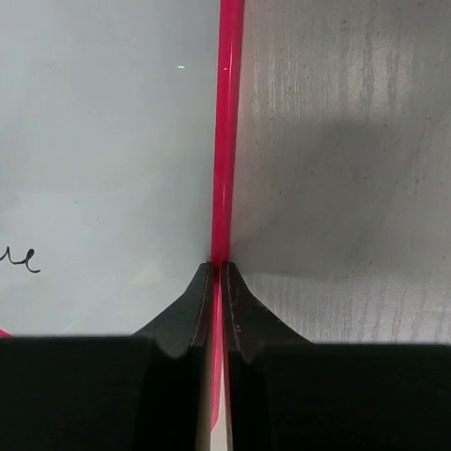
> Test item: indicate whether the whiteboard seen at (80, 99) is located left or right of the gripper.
Left
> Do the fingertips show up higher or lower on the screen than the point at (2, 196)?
Lower
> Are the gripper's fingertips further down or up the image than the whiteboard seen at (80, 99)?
Down
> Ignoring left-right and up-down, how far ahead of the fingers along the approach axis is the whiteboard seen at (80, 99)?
0.060 m
